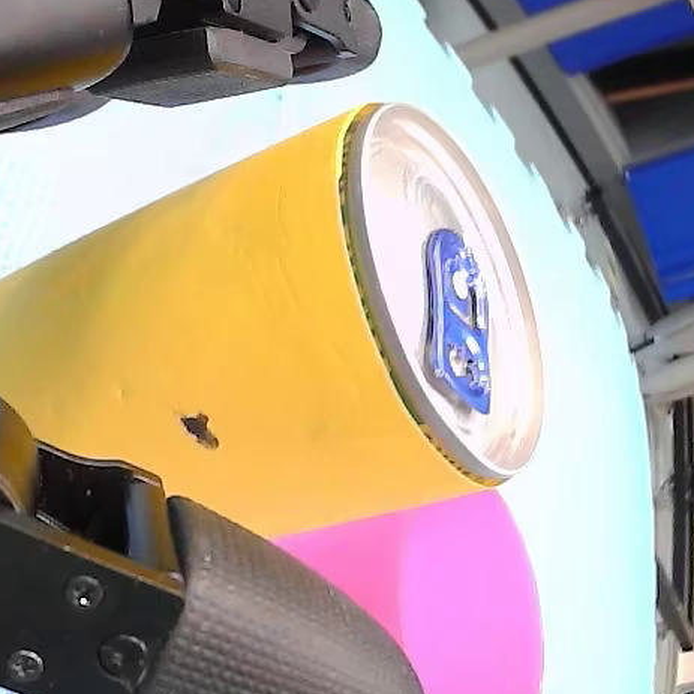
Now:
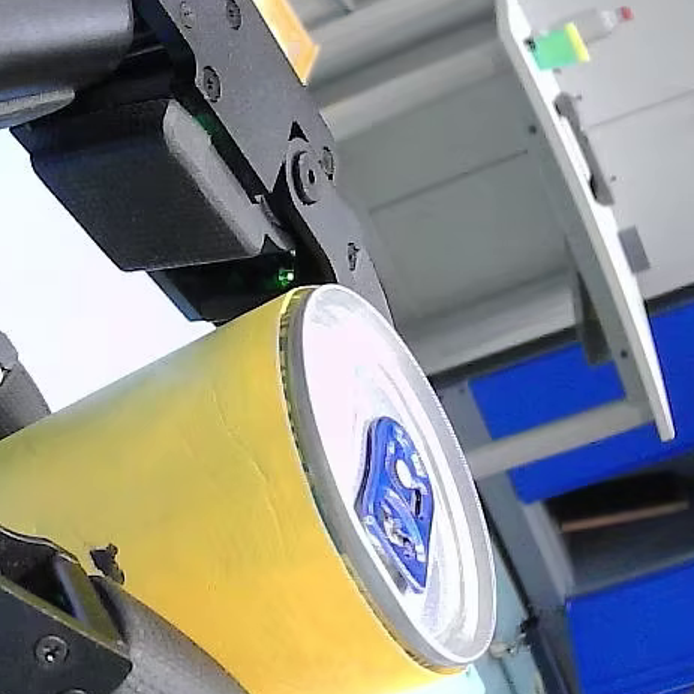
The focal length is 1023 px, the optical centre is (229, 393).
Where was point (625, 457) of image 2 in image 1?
[659, 31]
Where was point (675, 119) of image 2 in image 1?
out of view
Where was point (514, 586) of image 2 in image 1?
[572, 157]
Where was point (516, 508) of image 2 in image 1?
[561, 81]
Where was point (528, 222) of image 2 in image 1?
out of view
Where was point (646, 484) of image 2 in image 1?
[683, 58]
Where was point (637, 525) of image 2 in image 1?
[681, 96]
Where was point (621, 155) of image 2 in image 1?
out of view
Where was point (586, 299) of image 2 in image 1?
out of view
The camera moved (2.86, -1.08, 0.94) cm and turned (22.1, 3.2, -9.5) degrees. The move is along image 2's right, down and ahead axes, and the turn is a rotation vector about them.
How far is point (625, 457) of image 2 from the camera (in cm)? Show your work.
In image 1: (659, 31)
Lens distortion: too large to triangulate
Estimated depth: about 278.9 cm
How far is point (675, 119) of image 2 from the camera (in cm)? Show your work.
In image 1: out of view, so can't triangulate
Estimated depth: about 217.7 cm
